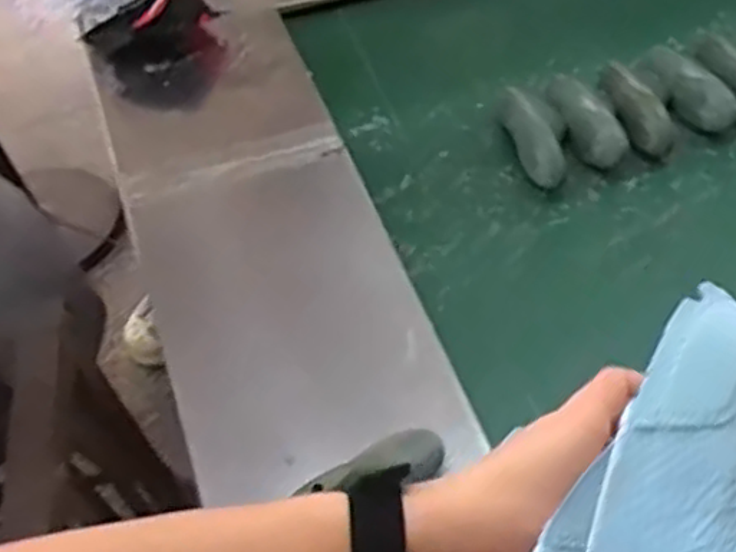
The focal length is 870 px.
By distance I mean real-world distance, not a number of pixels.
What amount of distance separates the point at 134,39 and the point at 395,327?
22.03 inches

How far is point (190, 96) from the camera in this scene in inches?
45.66

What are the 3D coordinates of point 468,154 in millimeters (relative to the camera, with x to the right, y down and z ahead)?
(125, -146, 1055)

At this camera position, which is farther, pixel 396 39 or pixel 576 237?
pixel 396 39

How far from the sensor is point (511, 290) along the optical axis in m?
0.911

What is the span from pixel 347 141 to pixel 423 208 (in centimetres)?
13.2

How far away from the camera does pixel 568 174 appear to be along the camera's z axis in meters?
0.989

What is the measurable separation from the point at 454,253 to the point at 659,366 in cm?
65.1

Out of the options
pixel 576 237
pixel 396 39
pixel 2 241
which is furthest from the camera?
pixel 396 39

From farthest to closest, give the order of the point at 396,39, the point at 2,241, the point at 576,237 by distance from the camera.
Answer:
the point at 396,39
the point at 2,241
the point at 576,237

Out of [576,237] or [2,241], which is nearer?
[576,237]

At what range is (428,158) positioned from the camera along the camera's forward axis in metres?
1.049

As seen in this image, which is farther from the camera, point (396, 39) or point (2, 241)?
point (396, 39)

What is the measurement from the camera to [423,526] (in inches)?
13.51

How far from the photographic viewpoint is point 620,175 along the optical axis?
0.997m

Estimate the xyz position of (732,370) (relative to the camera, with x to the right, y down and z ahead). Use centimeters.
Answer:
(13.8, 3.5, 31.0)

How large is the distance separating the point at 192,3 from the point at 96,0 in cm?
12.8

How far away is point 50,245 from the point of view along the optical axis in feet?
6.425

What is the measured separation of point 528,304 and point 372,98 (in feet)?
1.223

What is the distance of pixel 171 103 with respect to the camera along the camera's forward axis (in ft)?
3.780

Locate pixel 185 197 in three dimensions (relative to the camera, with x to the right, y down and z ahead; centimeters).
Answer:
(-19.4, -8.5, 102.9)

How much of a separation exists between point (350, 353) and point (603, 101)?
1.467ft

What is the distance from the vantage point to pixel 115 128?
1.109 m
